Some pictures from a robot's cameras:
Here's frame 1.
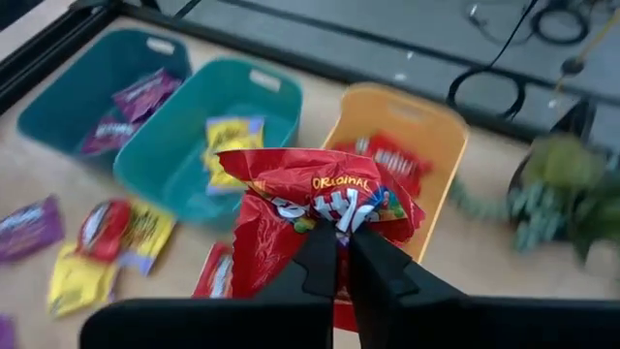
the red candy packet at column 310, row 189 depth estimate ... 10.5 centimeters
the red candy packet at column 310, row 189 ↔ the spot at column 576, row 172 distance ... 31.2 centimeters
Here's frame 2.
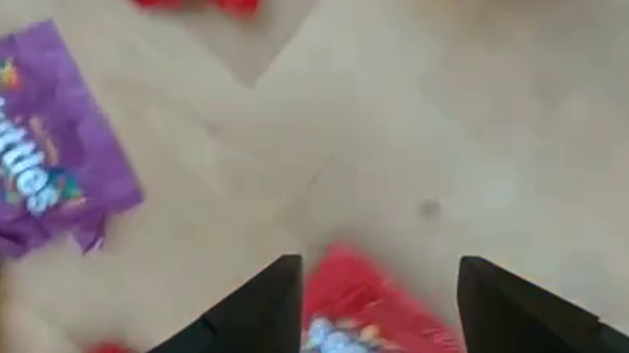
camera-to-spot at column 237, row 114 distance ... 21.6 centimeters
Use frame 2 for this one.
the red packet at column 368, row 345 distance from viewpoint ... 21.4 centimeters
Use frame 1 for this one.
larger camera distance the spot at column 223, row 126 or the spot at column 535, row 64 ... the spot at column 535, row 64
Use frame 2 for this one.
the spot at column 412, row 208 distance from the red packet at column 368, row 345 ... 6.1 centimeters
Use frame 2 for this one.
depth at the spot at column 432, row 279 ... 22.4 centimeters
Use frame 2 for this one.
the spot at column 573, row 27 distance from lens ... 21.0 centimeters
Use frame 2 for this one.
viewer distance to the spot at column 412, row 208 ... 22.0 centimeters
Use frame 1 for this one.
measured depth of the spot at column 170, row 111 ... 37.6 centimeters
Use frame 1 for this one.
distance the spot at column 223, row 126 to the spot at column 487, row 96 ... 141.8 centimeters
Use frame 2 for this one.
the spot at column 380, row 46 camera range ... 21.2 centimeters
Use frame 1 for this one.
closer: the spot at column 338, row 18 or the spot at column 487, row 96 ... the spot at column 487, row 96
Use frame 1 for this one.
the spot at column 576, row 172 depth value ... 29.1 centimeters
